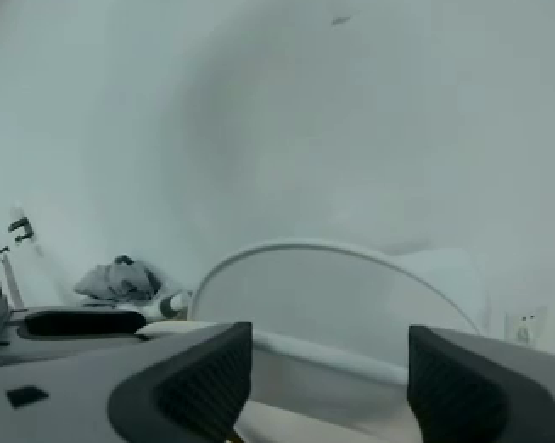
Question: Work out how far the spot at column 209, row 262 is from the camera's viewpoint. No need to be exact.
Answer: Estimated at 59 cm.

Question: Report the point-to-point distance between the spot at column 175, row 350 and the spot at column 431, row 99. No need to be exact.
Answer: Roughly 39 cm.

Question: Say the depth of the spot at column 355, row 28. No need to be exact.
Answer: Roughly 29 cm from the viewpoint.

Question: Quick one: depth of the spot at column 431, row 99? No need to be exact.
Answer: About 29 cm.

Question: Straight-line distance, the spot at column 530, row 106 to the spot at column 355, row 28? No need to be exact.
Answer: approx 28 cm

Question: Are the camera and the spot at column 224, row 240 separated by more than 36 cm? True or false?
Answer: true

